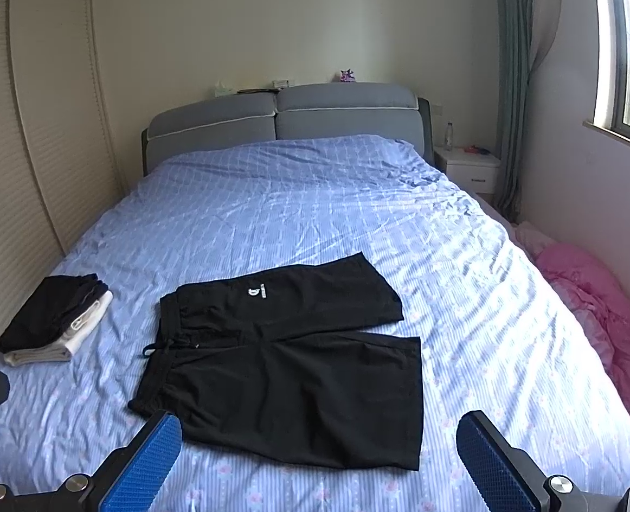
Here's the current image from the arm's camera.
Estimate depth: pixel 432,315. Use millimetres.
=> Estimated at 661 mm.
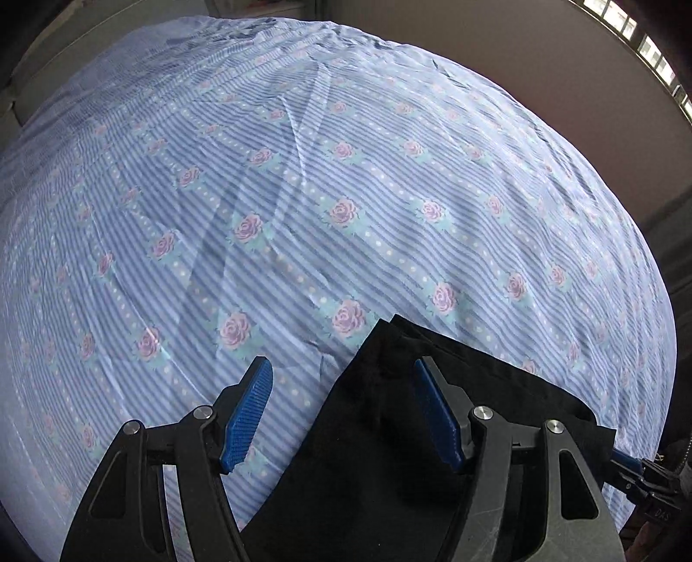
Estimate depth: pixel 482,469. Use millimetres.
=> Estimated at 49 mm.
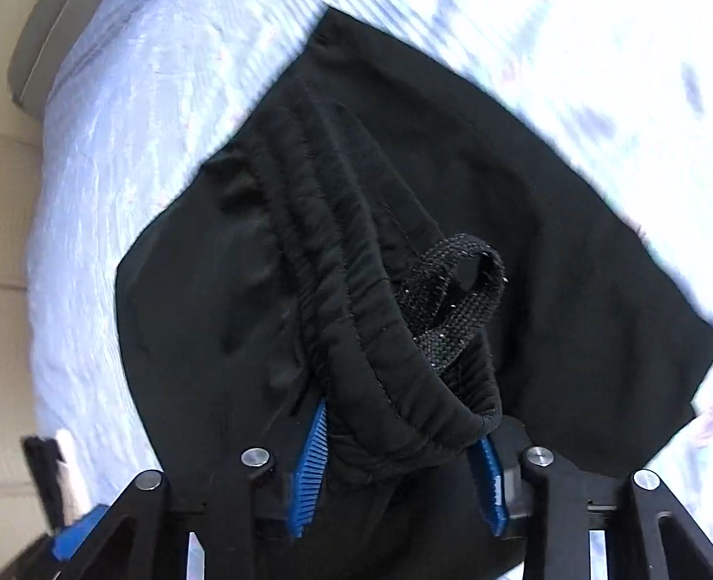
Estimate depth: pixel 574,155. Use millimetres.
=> Estimated at 119 mm.
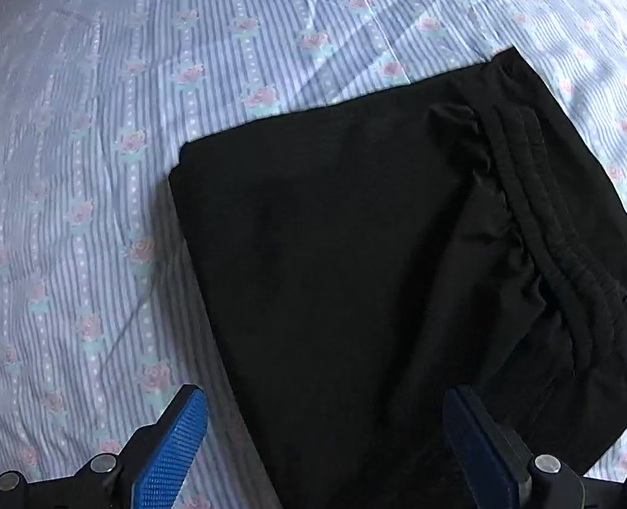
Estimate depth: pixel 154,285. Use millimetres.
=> Estimated at 224 mm.
